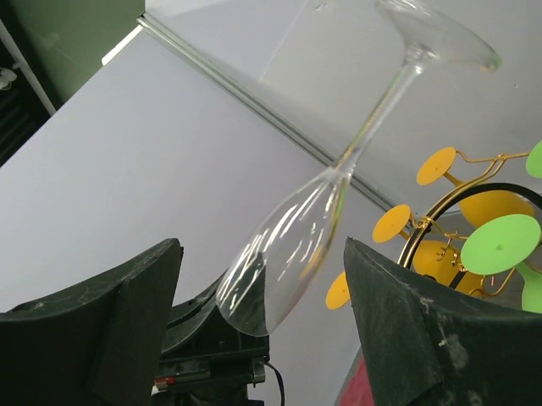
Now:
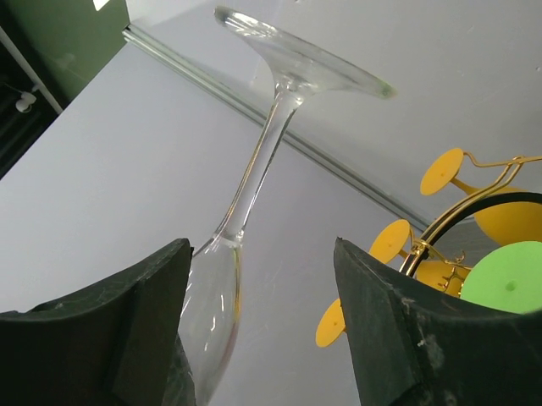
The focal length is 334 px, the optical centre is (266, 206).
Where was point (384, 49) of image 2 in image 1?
[390, 58]
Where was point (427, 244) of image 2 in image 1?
[431, 220]
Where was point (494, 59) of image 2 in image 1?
[482, 75]
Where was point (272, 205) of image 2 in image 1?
[272, 194]
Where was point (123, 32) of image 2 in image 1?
[138, 19]
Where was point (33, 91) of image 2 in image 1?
[14, 69]
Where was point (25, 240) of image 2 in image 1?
[38, 214]
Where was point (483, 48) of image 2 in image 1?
[474, 65]
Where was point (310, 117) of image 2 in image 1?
[313, 113]
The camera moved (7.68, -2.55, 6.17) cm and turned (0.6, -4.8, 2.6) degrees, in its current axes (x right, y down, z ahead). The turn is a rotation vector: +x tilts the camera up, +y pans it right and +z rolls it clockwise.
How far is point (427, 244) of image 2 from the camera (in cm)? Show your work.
Same point in image 1: (431, 220)
Lens distortion: small
With the camera's turn undone = (431, 220) rotated by (-0.6, 4.8, -2.6) degrees = (468, 216)
Parallax in x = 468 - 427 = 41 px
Pixels from centre = 468 - 266 = 202 px
Depth = (focal length * move right - pixels from centre * move ahead) / parallax = (334 * 7.68 - 202 * 6.17) / 41 = (2565.12 - 1246.34) / 41 = 1318.78 / 41 = 32.2 cm
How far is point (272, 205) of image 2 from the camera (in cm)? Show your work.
Same point in image 1: (272, 194)
Lens distortion: small
With the camera's turn undone = (272, 194) rotated by (-0.6, 4.8, -2.6) degrees = (300, 197)
Parallax in x = 300 - 272 = 28 px
Pixels from centre = 300 - 266 = 34 px
Depth = (focal length * move right - pixels from centre * move ahead) / parallax = (334 * 7.68 - 34 * 6.17) / 28 = (2565.12 - 209.78) / 28 = 2355.34 / 28 = 84.1 cm
